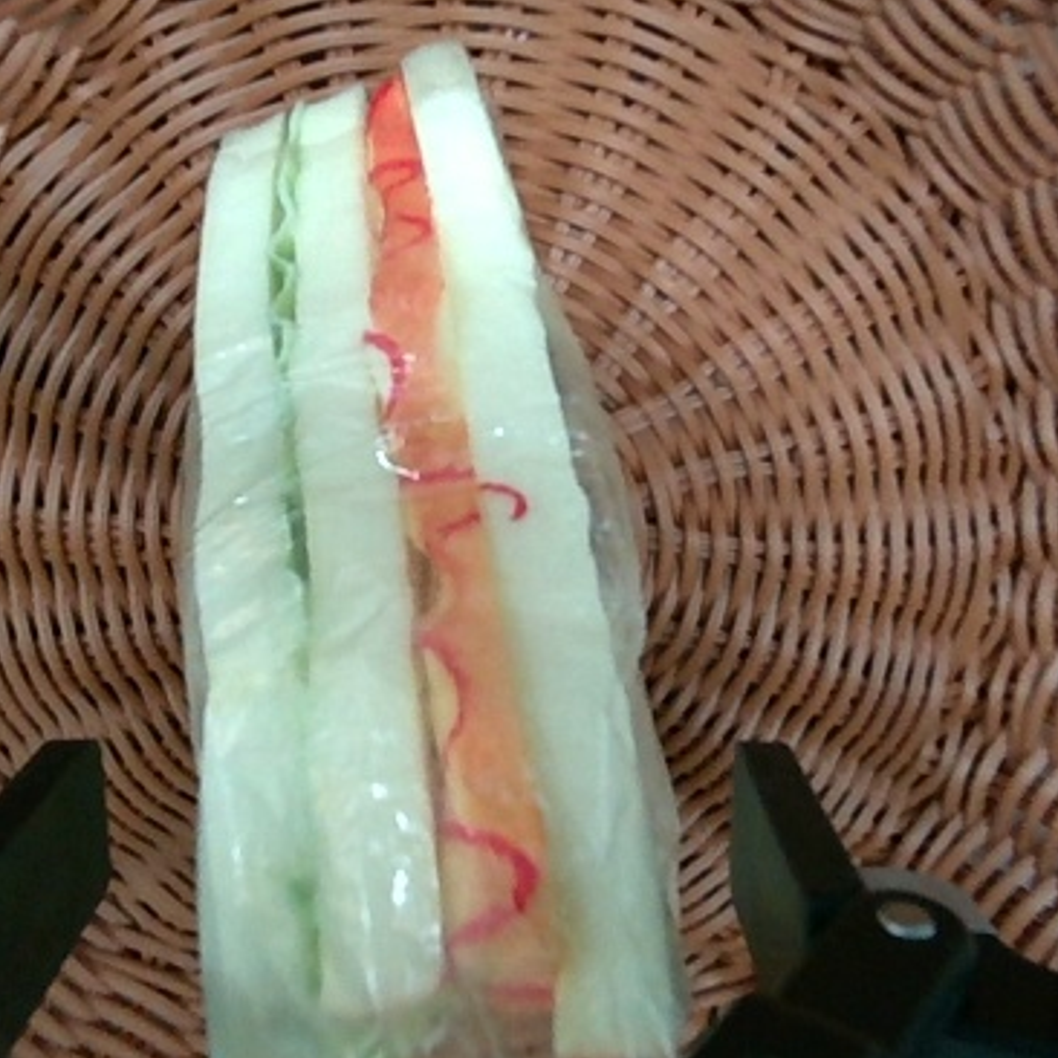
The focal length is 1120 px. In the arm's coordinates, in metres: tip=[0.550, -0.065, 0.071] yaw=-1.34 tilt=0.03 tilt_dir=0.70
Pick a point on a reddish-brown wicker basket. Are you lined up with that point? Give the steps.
Reddish-brown wicker basket: at (943, 235)
Going straight down, the gripper lands at: (427, 767)
Offset right in the picture: about 0.094 m
Offset up in the picture: about 0.077 m
Picture right, in the arm's axes = (cos(yaw), sin(yaw)) = (cos(-1.34), sin(-1.34)) = (0.229, -0.973)
Picture up, in the arm's axes = (-sin(yaw), cos(yaw)) = (0.973, 0.229)
Move = offset right * picture right + offset up * picture up = 0.094 * (0.229, -0.973) + 0.077 * (0.973, 0.229) = (0.096, -0.074) m
Goal = tip + move = (0.550, -0.065) + (0.096, -0.074) = (0.646, -0.139) m
Length of the move = sqrt(0.096^2 + (-0.074)^2) = 0.121 m
Lined up (within 0.02 m)? 0.121 >= 0.02, so no
